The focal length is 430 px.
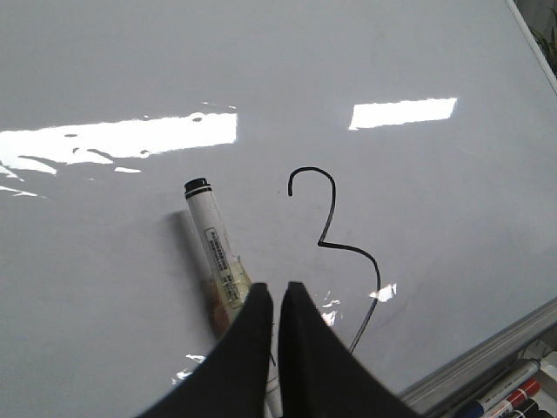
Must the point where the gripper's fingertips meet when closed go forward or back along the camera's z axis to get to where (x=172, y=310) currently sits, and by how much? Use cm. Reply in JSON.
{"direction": "forward", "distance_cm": 10.4}

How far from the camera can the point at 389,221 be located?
0.32 metres

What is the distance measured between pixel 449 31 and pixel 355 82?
186mm

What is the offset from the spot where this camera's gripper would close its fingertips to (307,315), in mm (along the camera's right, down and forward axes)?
(7, -6, -23)

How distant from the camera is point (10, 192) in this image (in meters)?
0.21

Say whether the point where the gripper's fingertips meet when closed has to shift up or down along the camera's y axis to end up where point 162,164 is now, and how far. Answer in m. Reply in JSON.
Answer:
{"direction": "up", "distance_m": 0.049}

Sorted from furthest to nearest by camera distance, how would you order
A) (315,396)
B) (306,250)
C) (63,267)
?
(306,250) > (63,267) > (315,396)

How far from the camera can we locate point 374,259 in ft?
0.99

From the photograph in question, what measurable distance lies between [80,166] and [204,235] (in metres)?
0.07

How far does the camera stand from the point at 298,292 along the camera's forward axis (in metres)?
0.11

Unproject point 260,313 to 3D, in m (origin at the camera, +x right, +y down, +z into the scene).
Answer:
(-0.004, 0.026, 0.093)

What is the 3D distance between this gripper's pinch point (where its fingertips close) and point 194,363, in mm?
123

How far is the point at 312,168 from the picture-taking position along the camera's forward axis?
0.984 ft

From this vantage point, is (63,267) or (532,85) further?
(532,85)

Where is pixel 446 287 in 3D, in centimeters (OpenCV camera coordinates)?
(12.7, 7.3, 32.8)

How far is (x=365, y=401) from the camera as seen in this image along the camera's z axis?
65 millimetres

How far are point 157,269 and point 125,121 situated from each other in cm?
8.8

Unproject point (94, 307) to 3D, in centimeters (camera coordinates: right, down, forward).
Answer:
(-8.7, 5.5, 20.4)

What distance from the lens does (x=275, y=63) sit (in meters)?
0.32

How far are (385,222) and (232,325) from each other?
24.7cm

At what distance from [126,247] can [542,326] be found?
0.35 metres

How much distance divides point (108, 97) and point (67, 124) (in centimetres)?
2.9

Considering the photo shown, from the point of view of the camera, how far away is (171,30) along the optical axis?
28.5 cm

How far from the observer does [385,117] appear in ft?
1.19

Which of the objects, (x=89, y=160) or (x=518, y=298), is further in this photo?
(x=518, y=298)

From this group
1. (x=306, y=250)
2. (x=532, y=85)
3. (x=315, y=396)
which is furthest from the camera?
(x=532, y=85)
